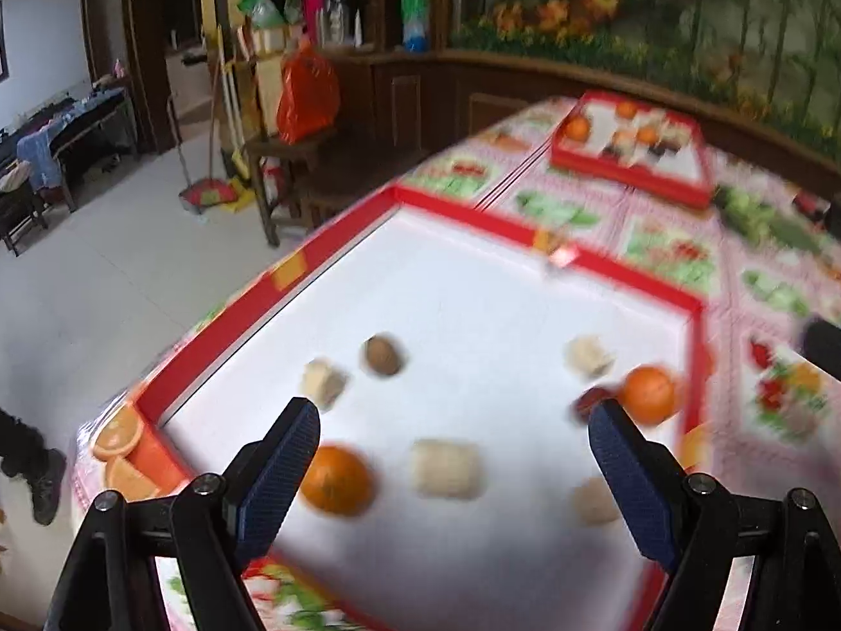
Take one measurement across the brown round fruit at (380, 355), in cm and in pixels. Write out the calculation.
Actual size ~ 2.4 cm
Opposite edges: (369, 338), (394, 375)
Size in the image = sqrt((394 - 369)**2 + (375 - 338)**2) = 45 px
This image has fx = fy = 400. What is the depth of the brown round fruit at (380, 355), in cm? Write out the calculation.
Depth = focal length * actual size / size in the image = 400 * 2.4 / 45 = 21.3 cm
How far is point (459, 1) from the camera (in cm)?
116.6
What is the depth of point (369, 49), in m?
1.327
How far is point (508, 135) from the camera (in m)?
0.502
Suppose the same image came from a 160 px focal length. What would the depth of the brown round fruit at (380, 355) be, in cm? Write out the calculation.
Depth = focal length * actual size / size in the image = 160 * 2.4 / 45 = 8.5 cm
